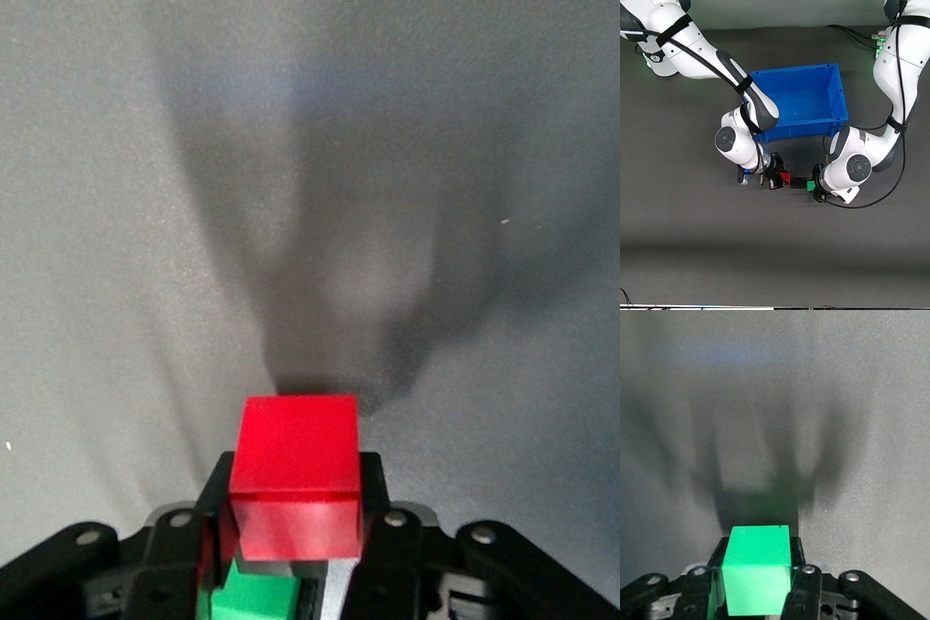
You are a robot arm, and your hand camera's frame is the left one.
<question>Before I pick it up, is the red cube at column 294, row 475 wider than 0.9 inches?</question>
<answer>Yes.</answer>
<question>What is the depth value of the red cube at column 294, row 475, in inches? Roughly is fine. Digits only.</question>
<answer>5</answer>
